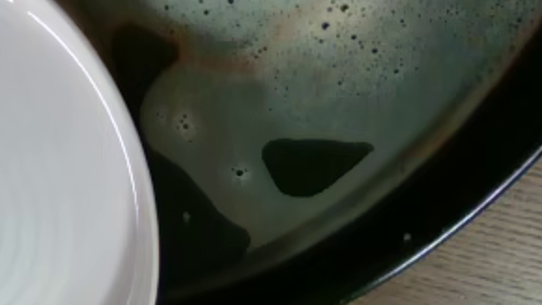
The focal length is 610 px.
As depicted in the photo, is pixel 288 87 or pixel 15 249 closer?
pixel 288 87

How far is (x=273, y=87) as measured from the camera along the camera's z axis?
17.7cm

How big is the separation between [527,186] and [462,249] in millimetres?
25

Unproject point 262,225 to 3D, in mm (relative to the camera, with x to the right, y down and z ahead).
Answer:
(-3, 23, 192)

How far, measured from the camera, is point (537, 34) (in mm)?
160

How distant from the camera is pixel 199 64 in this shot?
0.179 metres

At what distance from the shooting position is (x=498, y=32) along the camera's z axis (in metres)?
0.162

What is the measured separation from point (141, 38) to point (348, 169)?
0.072 m

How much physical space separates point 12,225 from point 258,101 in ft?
0.323

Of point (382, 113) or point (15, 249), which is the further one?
point (15, 249)

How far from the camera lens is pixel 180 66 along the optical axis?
0.590 feet

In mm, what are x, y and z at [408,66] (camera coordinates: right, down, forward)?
(34, -22, 169)

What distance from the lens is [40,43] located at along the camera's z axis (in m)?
0.177

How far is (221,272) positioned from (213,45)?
74 millimetres

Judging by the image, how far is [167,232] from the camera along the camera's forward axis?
200mm

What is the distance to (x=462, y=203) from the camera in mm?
164

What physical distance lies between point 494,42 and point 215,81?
0.236ft

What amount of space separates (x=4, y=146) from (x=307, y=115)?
0.100 m

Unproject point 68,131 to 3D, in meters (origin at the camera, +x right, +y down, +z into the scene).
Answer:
(-0.064, -0.007, 0.185)

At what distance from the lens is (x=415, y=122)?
0.567 feet

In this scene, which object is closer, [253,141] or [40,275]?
[253,141]
